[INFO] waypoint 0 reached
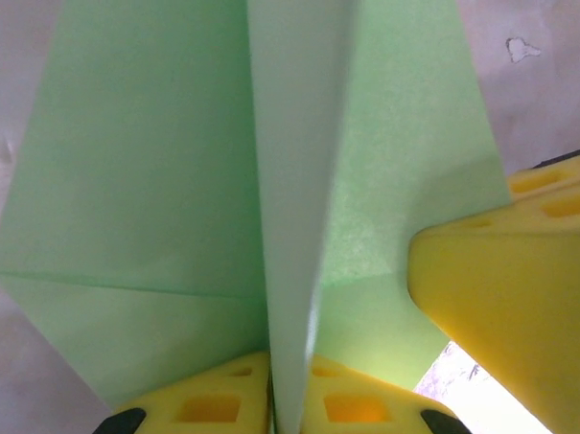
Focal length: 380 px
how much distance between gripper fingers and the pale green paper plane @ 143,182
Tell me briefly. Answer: Roughly 5.6 centimeters.
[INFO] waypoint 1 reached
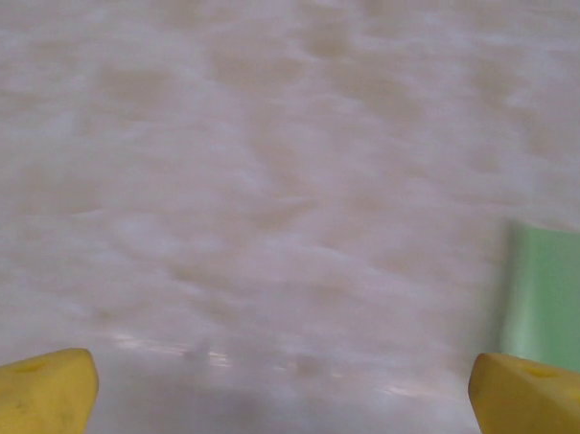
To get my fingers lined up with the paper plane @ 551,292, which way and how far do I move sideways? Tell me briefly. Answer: For the paper plane @ 551,292: 17.8 centimeters right.
